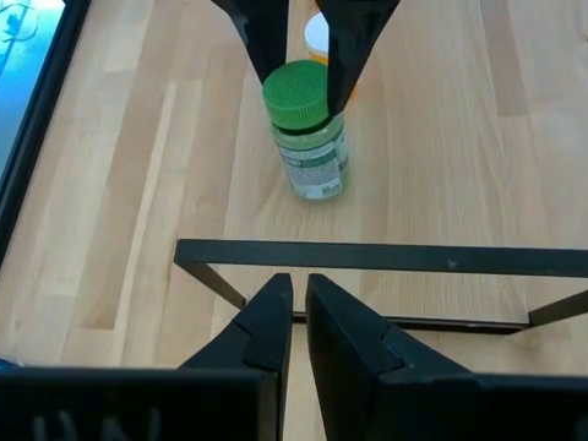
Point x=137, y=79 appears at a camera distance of nineteen inches.
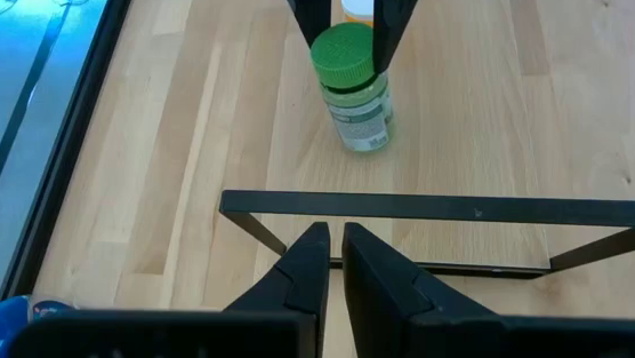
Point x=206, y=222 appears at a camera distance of fifteen inches.
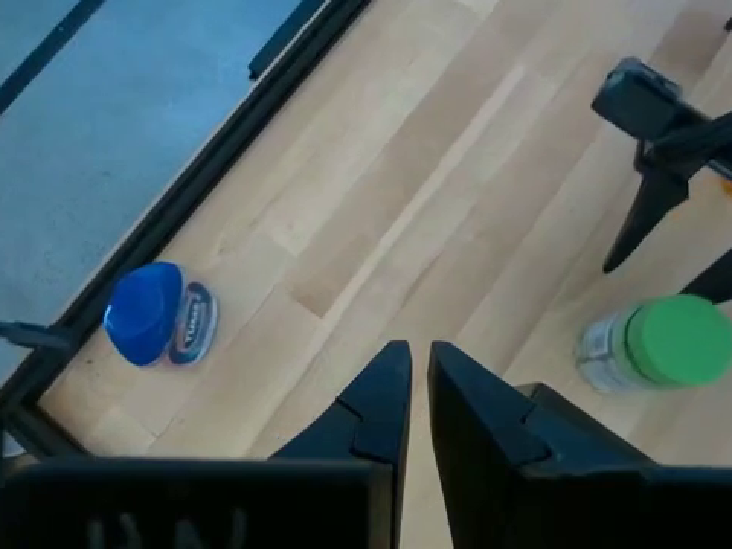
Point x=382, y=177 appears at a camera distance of seventeen inches.
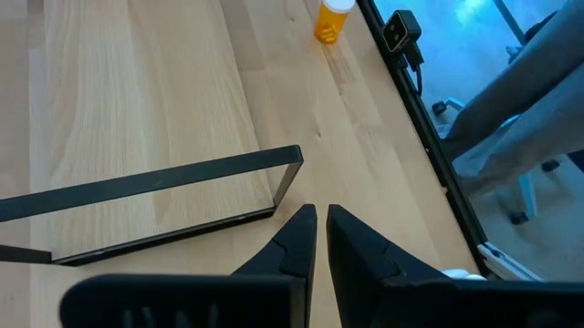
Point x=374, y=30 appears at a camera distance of nineteen inches.
